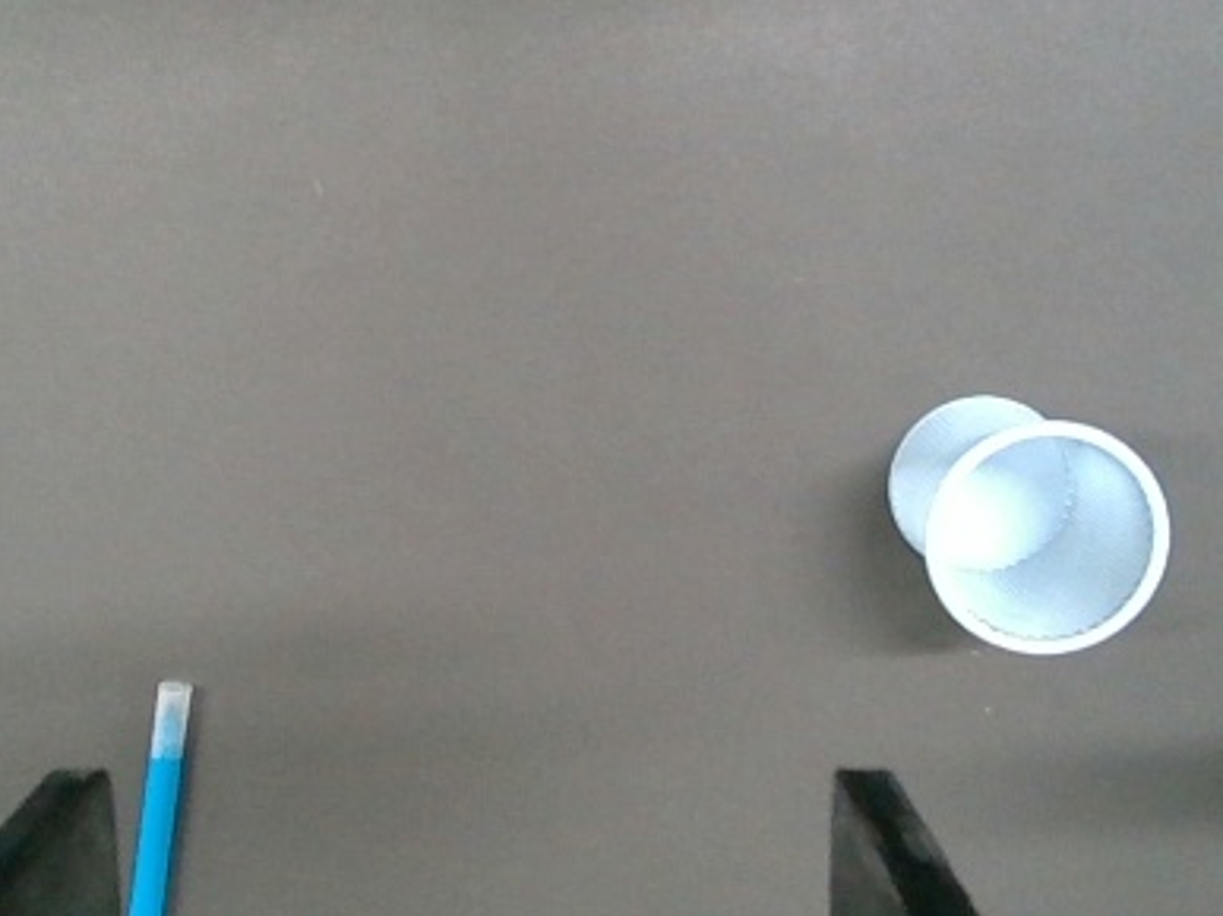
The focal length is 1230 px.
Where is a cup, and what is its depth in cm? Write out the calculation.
Location: (1038, 519)
Edges: (888, 483), (1160, 577)
Size in the image = sqrt((1160 - 888)^2 + (577 - 483)^2) = 288 px
True size: about 11.8 cm
Distance from the camera = focal length * true size / size in the image = 1230 * 11.8 / 288 = 50.4 cm
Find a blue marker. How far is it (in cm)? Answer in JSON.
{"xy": [175, 696], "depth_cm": 58.7}
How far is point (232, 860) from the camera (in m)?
0.598
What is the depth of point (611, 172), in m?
0.547
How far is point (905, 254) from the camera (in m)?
0.543
